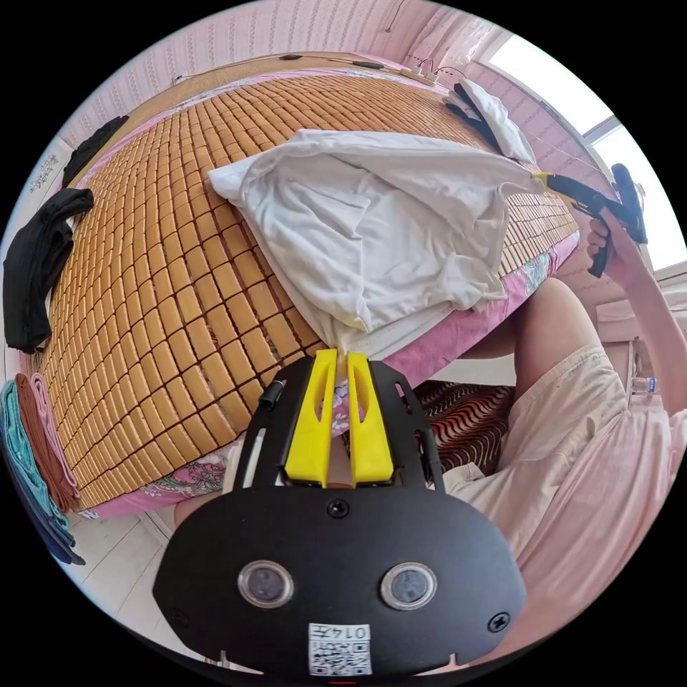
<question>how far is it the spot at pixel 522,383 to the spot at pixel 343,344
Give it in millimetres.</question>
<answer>317</answer>
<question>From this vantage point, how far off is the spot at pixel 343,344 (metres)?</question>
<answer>0.183</answer>
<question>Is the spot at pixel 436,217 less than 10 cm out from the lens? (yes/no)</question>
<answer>no</answer>
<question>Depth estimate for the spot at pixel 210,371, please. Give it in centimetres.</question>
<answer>16.3</answer>
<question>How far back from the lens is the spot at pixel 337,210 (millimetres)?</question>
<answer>187</answer>
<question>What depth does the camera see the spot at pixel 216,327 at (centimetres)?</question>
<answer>16.8</answer>
